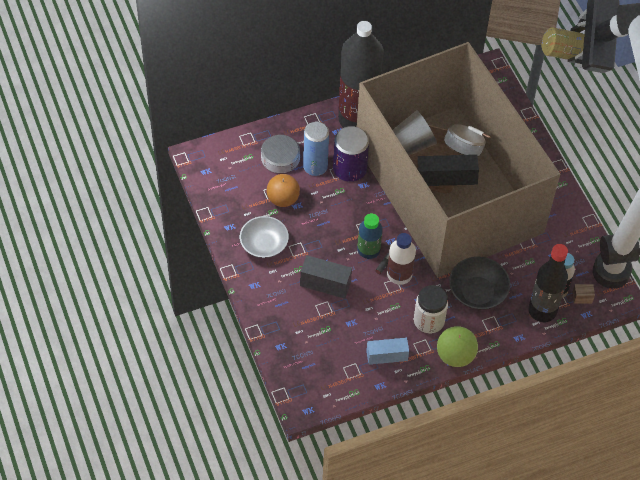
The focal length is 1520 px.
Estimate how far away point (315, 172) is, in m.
3.296
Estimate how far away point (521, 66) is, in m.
4.622
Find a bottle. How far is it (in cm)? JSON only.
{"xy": [370, 237], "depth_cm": 313.4}
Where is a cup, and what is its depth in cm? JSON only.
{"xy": [414, 134], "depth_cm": 321.4}
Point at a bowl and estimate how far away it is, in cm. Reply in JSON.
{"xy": [264, 236], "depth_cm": 322.1}
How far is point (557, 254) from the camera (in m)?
2.945
